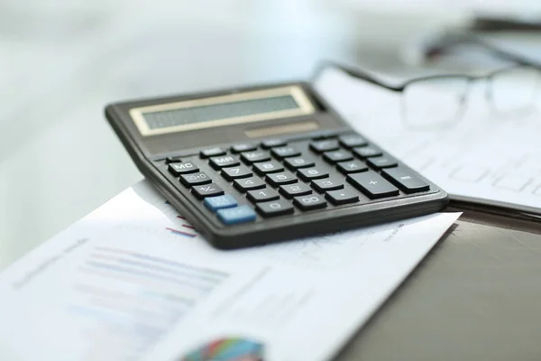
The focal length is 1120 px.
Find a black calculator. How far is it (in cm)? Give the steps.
Location: (268, 163)
Opposite edges: (108, 120), (446, 201)
Size in the image = √((446 − 108)² + (201 − 120)²) = 348 px
Actual size ≈ 23.2 cm
Depth = focal length × actual size / size in the image = 1120 × 23.2 / 348 = 74.7 cm
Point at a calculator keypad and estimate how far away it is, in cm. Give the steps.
Location: (291, 177)
Opposite edges: (167, 171), (423, 180)
Size in the image = √((423 − 167)² + (180 − 171)²) = 256 px
Actual size ≈ 16.8 cm
Depth = focal length × actual size / size in the image = 1120 × 16.8 / 256 = 73.5 cm
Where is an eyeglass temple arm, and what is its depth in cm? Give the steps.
Location: (355, 74)
Opposite edges: (319, 64), (403, 88)
Size in the image = √((403 − 319)² + (88 − 64)²) = 87 px
Actual size ≈ 7.4 cm
Depth = focal length × actual size / size in the image = 1120 × 7.4 / 87 = 95.3 cm
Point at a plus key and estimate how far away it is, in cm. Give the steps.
Location: (372, 184)
Opposite edges: (347, 176), (398, 193)
Size in the image = √((398 − 347)² + (193 − 176)²) = 54 px
Actual size ≈ 3.5 cm
Depth = focal length × actual size / size in the image = 1120 × 3.5 / 54 = 72.6 cm
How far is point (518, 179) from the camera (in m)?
0.79
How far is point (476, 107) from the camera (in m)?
0.97
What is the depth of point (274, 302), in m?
0.62
